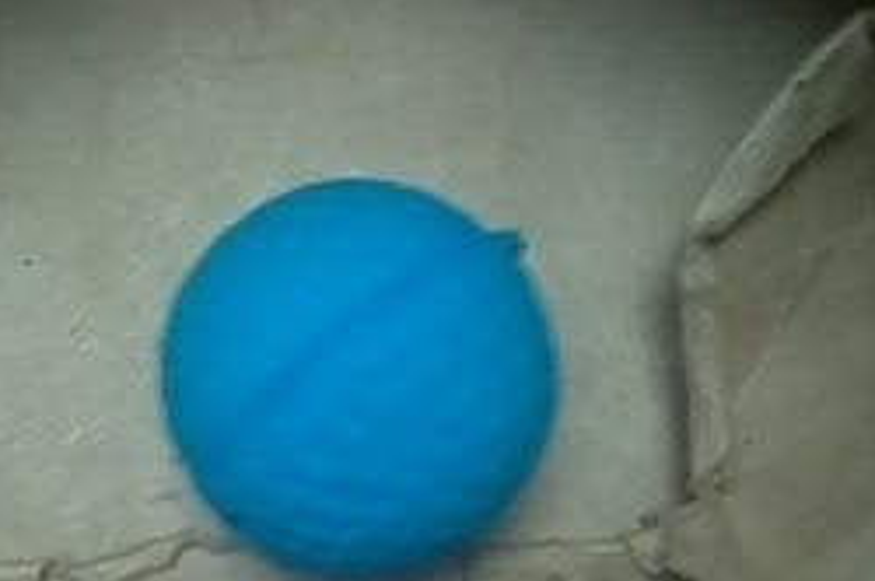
[request] Tell me the width of the blue ball located at (362, 372) in the real world. A rough figure will do.
[reply] 4cm.
[request] Depth estimate for the blue ball located at (362, 372), please. A rough figure will do.
[reply] 11cm.
